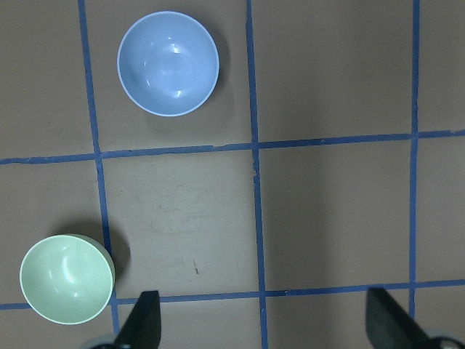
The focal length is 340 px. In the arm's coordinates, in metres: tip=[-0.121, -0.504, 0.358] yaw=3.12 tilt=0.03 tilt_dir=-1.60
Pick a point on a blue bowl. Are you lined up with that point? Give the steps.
Blue bowl: at (168, 61)
Where the gripper would land: (244, 193)
Error right in the image ≈ -0.104 m
Error up in the image ≈ 0.199 m
Image right, in the arm's axes = (cos(yaw), sin(yaw)) = (cos(3.12), sin(3.12)) = (-1.000, 0.022)
Image up, in the arm's axes = (-sin(yaw), cos(yaw)) = (-0.022, -1.000)
Move = error right × image right + error up × image up = -0.104 × (-1.000, 0.022) + 0.199 × (-0.022, -1.000) = (0.100, -0.201) m
New position = tip + move = (-0.121, -0.504) + (0.100, -0.201) = (-0.021, -0.705) m
Length of the move = √(0.100² + (-0.201)²) = 0.225 m
Lined up (within 0.02 m)? 0.225 ≥ 0.02, so no
